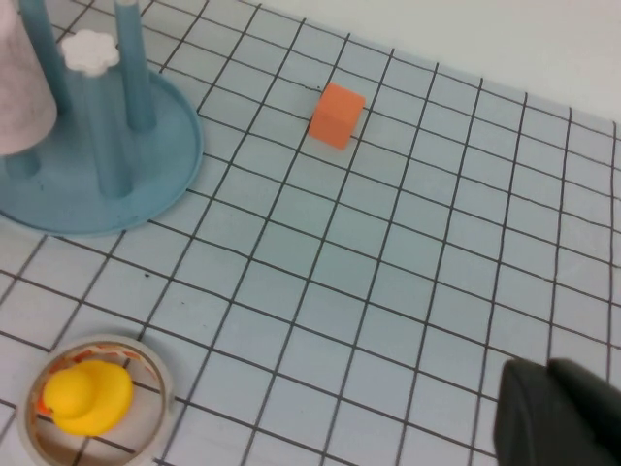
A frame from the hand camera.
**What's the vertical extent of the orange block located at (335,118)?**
3.5 centimeters

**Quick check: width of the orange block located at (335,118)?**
3.6 centimeters

